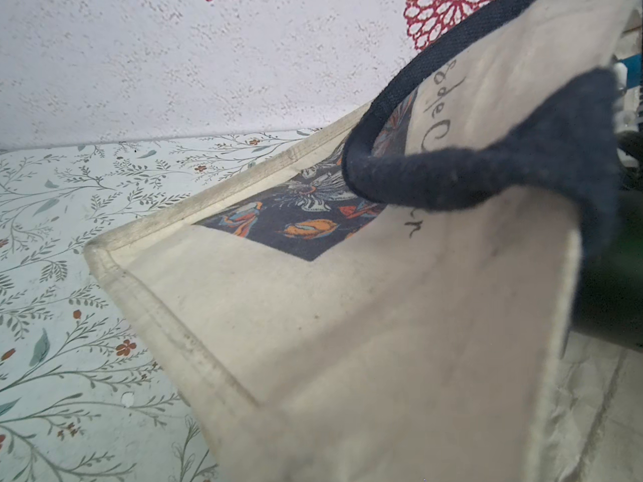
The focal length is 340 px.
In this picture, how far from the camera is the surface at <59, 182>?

Close to 447 millimetres.

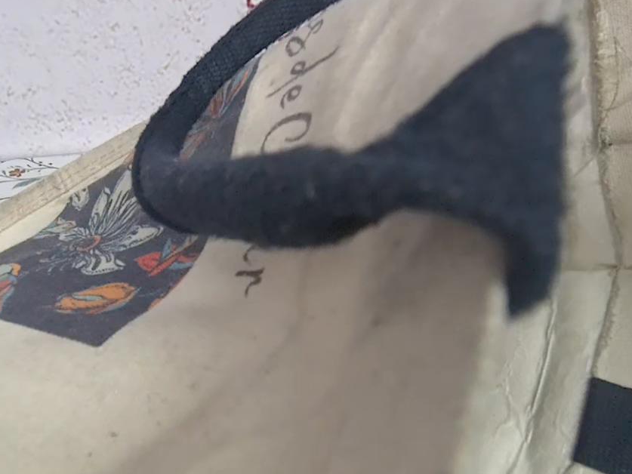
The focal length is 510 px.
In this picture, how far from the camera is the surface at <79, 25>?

Close to 476 millimetres.

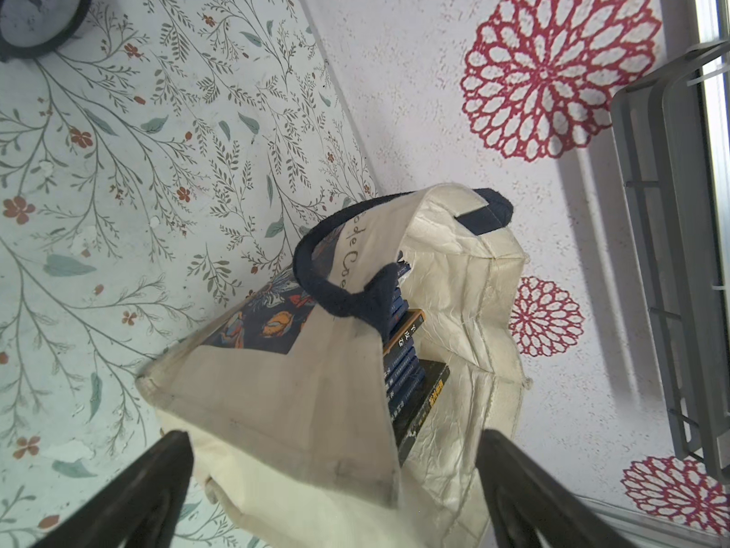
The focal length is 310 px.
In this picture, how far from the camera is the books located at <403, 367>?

Close to 350 millimetres.

